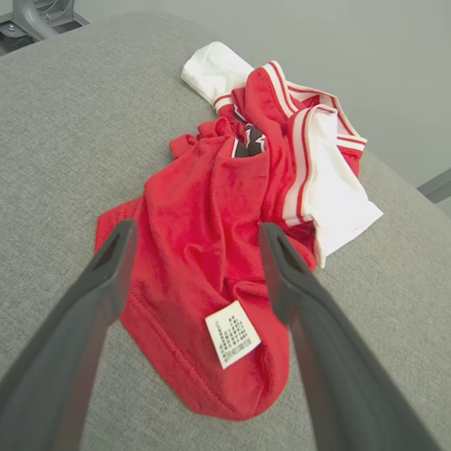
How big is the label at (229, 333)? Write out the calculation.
Physical size ~ 2.5 cm
Edges: (217, 312), (243, 356)
Size in the image = sqrt((243 - 217)**2 + (356 - 312)**2) = 51 px
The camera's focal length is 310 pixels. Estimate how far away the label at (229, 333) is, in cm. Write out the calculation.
Distance = focal length * physical size / size in the image = 310 * 2.5 / 51 = 15.2 cm
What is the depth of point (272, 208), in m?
0.21
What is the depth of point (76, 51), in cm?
27.1
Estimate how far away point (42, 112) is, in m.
0.21
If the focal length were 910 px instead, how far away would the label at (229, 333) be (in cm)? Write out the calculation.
Distance = focal length * physical size / size in the image = 910 * 2.5 / 51 = 44.6 cm
